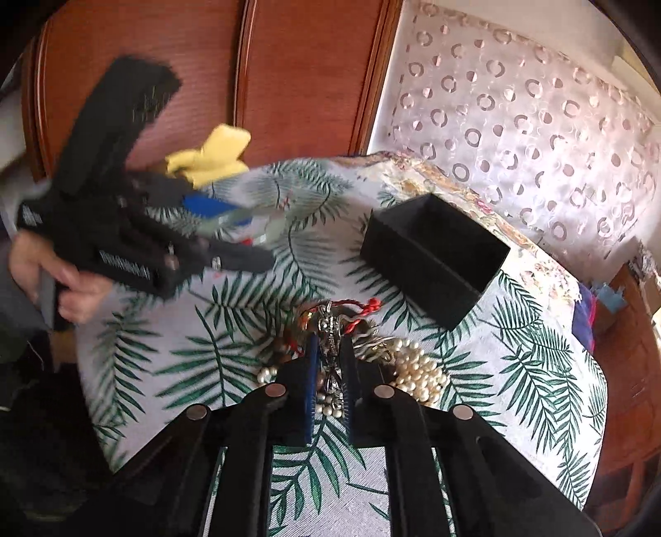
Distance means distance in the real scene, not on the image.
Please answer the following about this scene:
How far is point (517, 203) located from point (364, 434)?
212.0cm

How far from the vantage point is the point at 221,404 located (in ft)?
0.50

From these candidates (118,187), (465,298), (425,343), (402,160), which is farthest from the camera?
(402,160)

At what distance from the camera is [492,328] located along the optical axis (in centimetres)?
23.3

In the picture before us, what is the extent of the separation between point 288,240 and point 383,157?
1.18m

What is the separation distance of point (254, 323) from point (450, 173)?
6.984 ft

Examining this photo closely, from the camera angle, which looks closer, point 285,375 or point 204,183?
point 285,375

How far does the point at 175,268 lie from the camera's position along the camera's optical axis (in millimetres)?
94

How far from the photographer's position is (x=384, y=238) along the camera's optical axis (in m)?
0.24

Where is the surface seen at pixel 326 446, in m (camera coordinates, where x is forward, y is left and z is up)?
(0.144, 0.002, -0.112)

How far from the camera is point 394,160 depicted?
121.2cm

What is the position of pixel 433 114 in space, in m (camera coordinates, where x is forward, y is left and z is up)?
(1.634, -0.847, 1.339)

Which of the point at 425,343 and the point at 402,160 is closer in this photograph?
the point at 425,343

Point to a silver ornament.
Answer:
(330, 342)

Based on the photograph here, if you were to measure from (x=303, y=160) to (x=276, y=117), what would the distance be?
1.977 feet

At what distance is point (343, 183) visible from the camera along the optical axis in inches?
15.78

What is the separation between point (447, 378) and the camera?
0.590 feet

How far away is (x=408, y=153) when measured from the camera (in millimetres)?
1977
